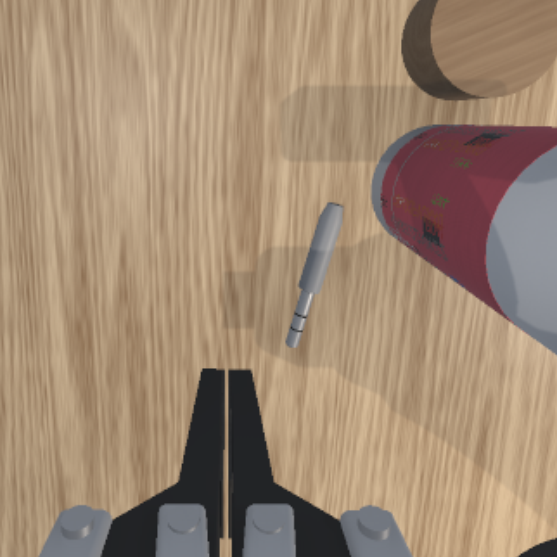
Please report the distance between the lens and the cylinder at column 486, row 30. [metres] roughly 0.175 m
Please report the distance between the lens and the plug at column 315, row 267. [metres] roughly 0.220 m
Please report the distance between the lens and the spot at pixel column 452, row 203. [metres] roughly 0.145 m
